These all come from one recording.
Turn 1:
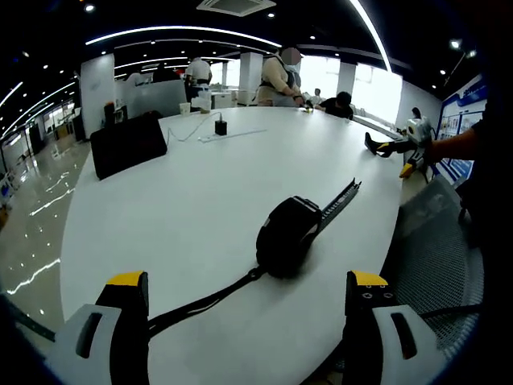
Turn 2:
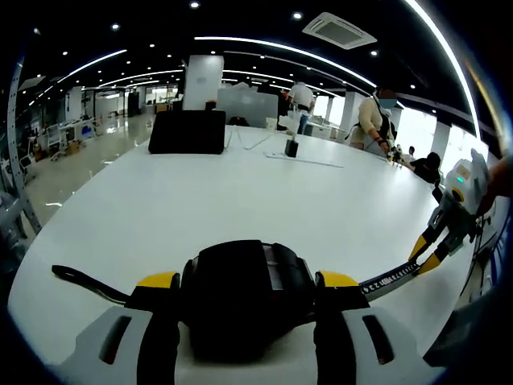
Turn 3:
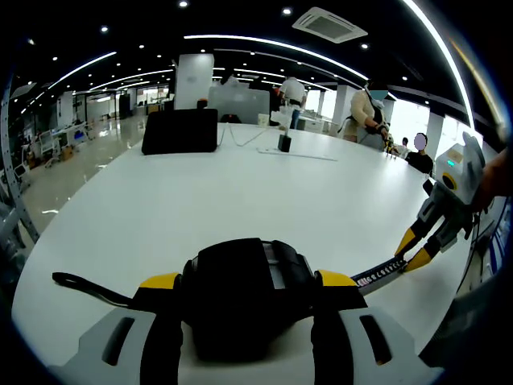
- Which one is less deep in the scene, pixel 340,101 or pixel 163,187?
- Pixel 163,187
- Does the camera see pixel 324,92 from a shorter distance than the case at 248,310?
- No
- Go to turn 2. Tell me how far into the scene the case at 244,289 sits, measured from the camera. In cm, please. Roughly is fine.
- Roughly 7 cm
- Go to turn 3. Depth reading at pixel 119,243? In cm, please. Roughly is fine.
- Roughly 15 cm
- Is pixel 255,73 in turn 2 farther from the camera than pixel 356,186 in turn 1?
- Yes
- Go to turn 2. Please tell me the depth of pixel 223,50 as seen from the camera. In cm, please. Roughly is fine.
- Roughly 328 cm
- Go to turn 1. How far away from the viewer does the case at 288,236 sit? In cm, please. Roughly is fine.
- Roughly 16 cm
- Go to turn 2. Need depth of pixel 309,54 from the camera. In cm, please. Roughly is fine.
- Roughly 292 cm
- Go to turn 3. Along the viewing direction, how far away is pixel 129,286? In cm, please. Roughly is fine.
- Roughly 11 cm
